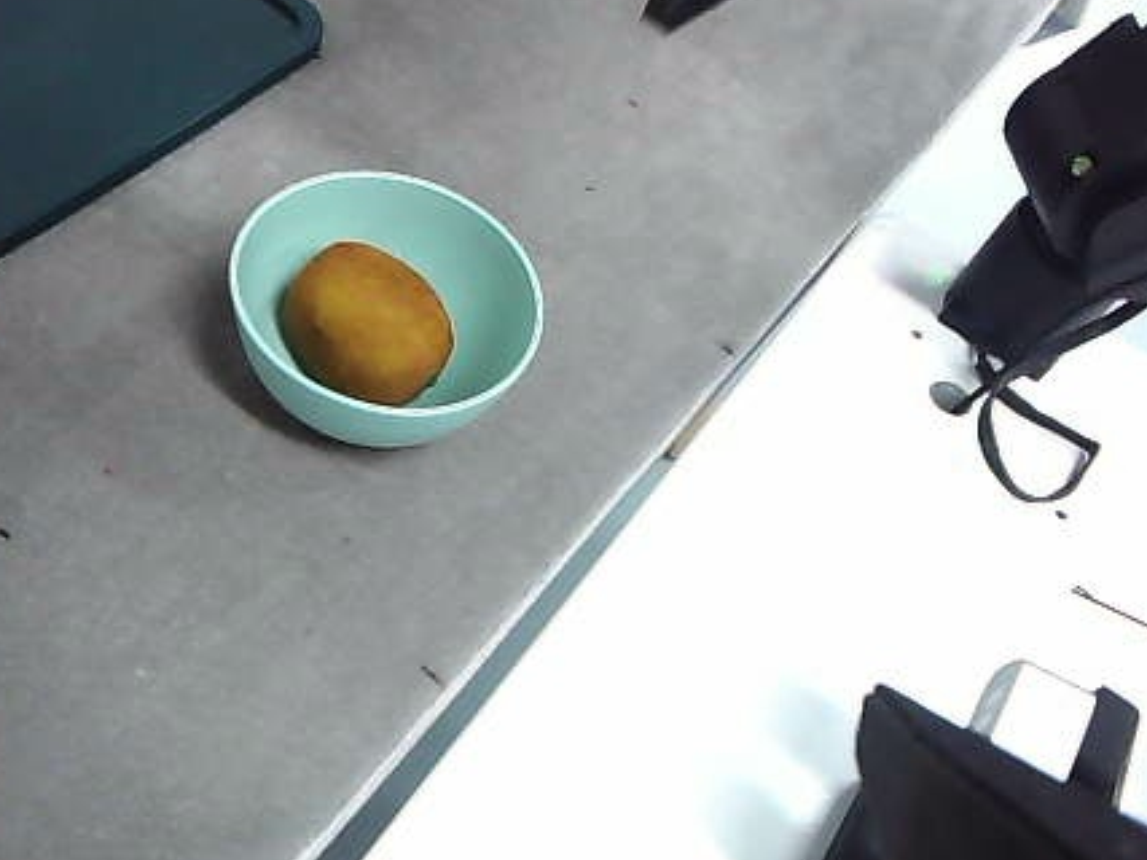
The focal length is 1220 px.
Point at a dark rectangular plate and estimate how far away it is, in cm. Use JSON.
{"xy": [25, 60], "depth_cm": 55.8}
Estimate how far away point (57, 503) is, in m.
0.44
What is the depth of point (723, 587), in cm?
48.0
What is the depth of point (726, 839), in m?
0.42
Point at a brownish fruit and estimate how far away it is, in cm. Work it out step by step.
Pixel: (366, 323)
Edge pixels: (293, 280), (442, 370)
Apparent size = √((442 − 293)² + (370 − 280)²) = 174 px
Real size ≈ 6.8 cm
Depth = focal length × real size ÷ apparent size = 1220 × 6.8 ÷ 174 = 47.7 cm
